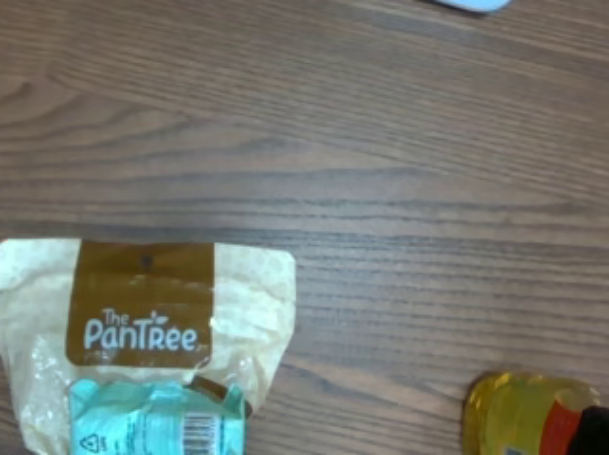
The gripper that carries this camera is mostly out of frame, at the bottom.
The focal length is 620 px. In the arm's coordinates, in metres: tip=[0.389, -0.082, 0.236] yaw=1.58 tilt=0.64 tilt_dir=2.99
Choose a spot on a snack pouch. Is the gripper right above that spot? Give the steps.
Snack pouch: at (126, 321)
Where the gripper would land: (200, 364)
Gap right in the picture: about -0.036 m
Gap up in the picture: about 0.020 m
Picture right, in the arm's axes = (cos(yaw), sin(yaw)) = (cos(1.58), sin(1.58)) = (-0.009, 1.000)
Picture up, in the arm's axes = (-sin(yaw), cos(yaw)) = (-1.000, -0.009)
Move = gap right * picture right + gap up * picture up = -0.036 * (-0.009, 1.000) + 0.020 * (-1.000, -0.009) = (-0.020, -0.036) m
New position = tip + move = (0.389, -0.082) + (-0.020, -0.036) = (0.369, -0.118) m
Length of the move = sqrt((-0.020)^2 + (-0.036)^2) = 0.041 m
Lined up (within 0.02 m)? 0.041 >= 0.02, so no
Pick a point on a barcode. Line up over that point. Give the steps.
Barcode: at (198, 421)
Where the gripper would land: (200, 364)
Gap right in the picture: about -0.001 m
Gap up in the picture: about -0.024 m
Picture right, in the arm's axes = (cos(yaw), sin(yaw)) = (cos(1.58), sin(1.58)) = (-0.009, 1.000)
Picture up, in the arm's axes = (-sin(yaw), cos(yaw)) = (-1.000, -0.009)
Move = gap right * picture right + gap up * picture up = -0.001 * (-0.009, 1.000) + (-0.024) * (-1.000, -0.009) = (0.024, -0.001) m
New position = tip + move = (0.389, -0.082) + (0.024, -0.001) = (0.413, -0.083) m
Length of the move = sqrt(0.024^2 + (-0.001)^2) = 0.024 m
Lined up before the move (within 0.02 m)? 0.024 >= 0.02, so no
